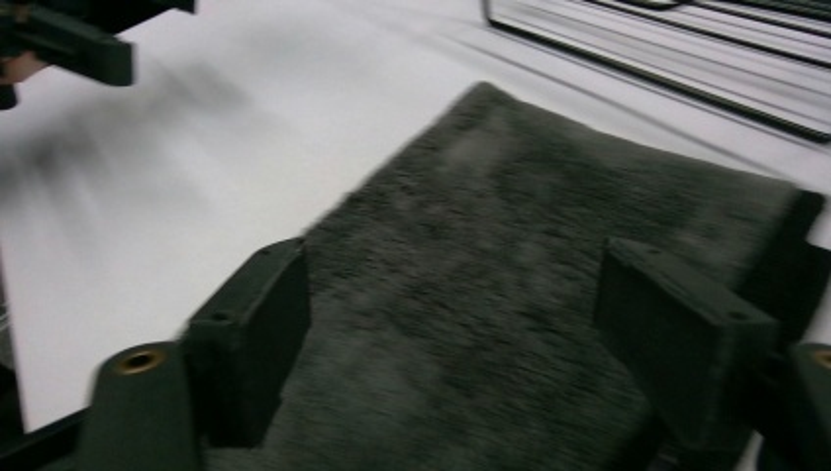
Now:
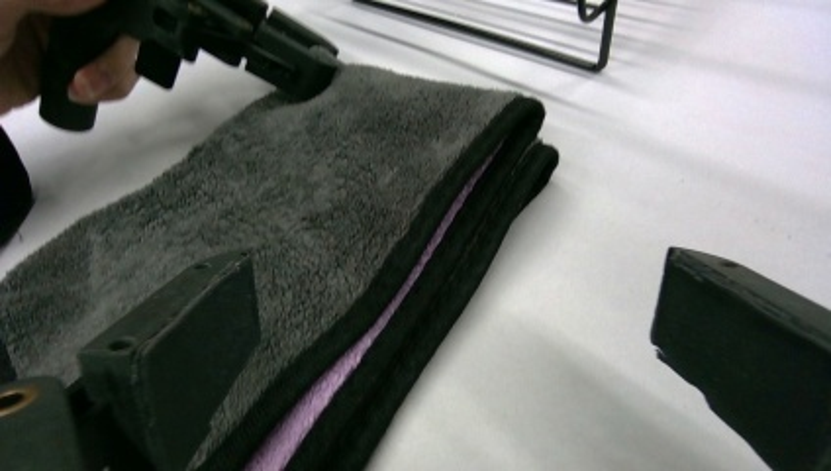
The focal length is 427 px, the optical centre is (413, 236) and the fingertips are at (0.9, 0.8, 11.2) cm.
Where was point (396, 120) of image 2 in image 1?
[619, 196]
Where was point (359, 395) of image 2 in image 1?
out of view
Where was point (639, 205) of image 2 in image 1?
out of view
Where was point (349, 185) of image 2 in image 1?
[578, 277]
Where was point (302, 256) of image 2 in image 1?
[534, 366]
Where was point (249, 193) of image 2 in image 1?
[437, 265]
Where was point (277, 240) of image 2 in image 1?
[492, 338]
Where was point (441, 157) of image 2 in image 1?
[713, 260]
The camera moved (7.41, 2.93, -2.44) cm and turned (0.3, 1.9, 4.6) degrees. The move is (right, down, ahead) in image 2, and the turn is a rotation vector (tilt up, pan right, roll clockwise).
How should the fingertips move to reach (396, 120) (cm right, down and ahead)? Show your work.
In image 1: (619, 196)
Lens distortion: small
Without the rotation = (619, 196) rotated by (-0.3, -1.9, -4.6) degrees = (598, 183)
Disparity in x = 598 - 396 = 202 px
Pixels from centre = 598 - 413 = 185 px
Depth = (focal length * move right - pixels from centre * move ahead) / disparity = (427 * 7.41 - 185 * (-2.44)) / 202 = (3164.07 - (-451.4)) / 202 = 3615.47 / 202 = 17.9 cm
Right of the camera = (x - centre x) * depth / focal length = (396 - 413) * 17.9 / 427 = -0.7 cm
Down from the camera = (y - centre y) * depth / focal length = (120 - 236) * 17.9 / 427 = -4.9 cm
From the fingertips = (right, down, depth) - fingertips = (-0.7, -4.9, 17.9) - (0.9, 0.8, 11.2) = (-1.6, -5.7, 6.7) cm
Is that point where the fingertips would close? no
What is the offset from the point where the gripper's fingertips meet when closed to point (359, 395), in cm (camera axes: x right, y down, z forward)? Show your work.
In image 1: out of view, so can't triangulate
Depth by eye ~ 12.7 cm
Right of the camera = (x - centre x) * depth / focal length = (359 - 413) * 12.7 / 427 = -1.6 cm
Down from the camera = (y - centre y) * depth / focal length = (395 - 236) * 12.7 / 427 = 4.7 cm
From the fingertips = (right, down, depth) - fingertips = (-1.6, 4.7, 12.7) - (0.9, 0.8, 11.2) = (-2.5, 3.9, 1.5) cm
Is that point where the fingertips would close? no
